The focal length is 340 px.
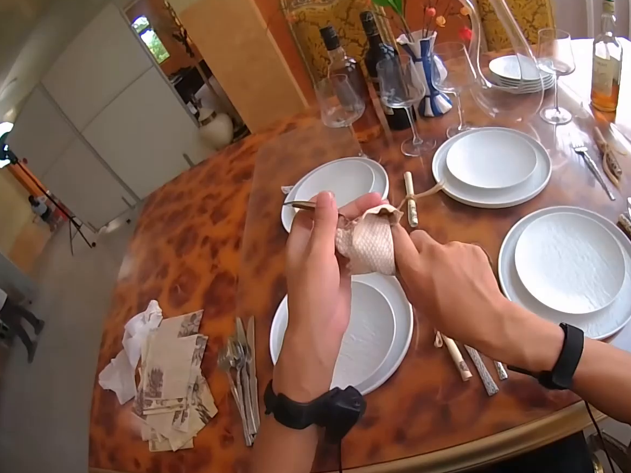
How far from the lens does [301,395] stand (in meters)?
0.288

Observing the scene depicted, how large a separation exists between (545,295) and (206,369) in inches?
22.74

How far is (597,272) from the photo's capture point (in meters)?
0.338

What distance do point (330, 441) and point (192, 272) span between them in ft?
1.881

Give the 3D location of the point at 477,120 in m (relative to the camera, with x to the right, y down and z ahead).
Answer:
(0.364, -0.282, 0.685)

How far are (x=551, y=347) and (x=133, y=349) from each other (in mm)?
797

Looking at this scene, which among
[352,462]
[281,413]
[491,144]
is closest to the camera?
[281,413]

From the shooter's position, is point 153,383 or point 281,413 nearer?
point 281,413

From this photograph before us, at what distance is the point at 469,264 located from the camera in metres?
0.270

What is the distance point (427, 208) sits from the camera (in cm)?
57.9

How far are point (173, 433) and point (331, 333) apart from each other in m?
0.456

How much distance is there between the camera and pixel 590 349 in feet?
0.687

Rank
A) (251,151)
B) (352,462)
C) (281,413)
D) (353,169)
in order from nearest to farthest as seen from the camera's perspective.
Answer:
(281,413)
(352,462)
(353,169)
(251,151)

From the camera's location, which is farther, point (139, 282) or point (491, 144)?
point (139, 282)

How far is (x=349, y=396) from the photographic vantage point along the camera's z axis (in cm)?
28.8

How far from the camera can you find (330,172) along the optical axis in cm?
69.5

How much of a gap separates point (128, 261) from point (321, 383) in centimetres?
96.5

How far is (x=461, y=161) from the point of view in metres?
0.567

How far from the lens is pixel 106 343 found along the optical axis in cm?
78.6

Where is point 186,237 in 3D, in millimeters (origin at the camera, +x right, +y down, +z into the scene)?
(-363, -3, 887)

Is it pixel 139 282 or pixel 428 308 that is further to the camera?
pixel 139 282

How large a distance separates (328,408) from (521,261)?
33.1cm

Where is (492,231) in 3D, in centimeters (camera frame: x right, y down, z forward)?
(28.1, -1.3, 48.3)
